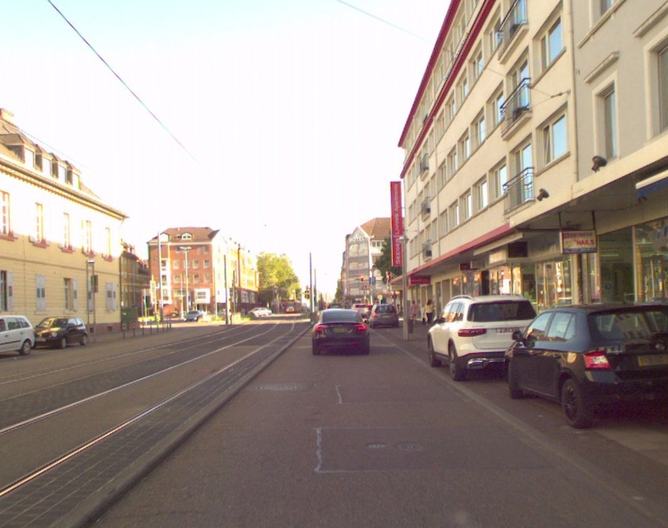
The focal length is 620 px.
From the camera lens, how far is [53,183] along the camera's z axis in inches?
1393

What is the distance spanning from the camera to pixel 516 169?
2265cm

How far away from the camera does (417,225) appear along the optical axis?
48.2 meters

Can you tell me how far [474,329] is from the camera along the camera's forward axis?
11606mm

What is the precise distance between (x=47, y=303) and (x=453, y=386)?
30.2 metres

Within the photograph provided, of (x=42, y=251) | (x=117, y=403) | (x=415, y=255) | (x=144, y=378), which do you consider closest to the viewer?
(x=117, y=403)

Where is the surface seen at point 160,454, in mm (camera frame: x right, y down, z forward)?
(-1769, 1922, 6133)

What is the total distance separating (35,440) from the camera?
6.83m

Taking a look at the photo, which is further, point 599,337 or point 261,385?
point 261,385

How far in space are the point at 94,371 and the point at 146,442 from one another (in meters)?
9.12

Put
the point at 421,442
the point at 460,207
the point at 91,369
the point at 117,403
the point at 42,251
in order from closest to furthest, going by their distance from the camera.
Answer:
the point at 421,442 → the point at 117,403 → the point at 91,369 → the point at 460,207 → the point at 42,251

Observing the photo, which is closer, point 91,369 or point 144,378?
point 144,378

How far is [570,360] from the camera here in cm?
711

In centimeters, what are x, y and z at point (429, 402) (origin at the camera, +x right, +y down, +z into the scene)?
(147, 214, 944)

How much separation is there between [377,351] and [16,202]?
74.4 feet

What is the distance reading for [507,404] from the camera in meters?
8.94

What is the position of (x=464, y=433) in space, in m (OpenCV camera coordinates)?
(1.52, 1.97, 7.11)

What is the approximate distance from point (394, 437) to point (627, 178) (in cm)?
628

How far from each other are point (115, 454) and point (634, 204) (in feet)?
38.3

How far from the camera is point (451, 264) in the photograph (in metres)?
31.8

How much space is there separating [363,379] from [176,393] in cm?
383

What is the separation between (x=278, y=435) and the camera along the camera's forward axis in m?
7.14

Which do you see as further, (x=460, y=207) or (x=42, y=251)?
(x=42, y=251)
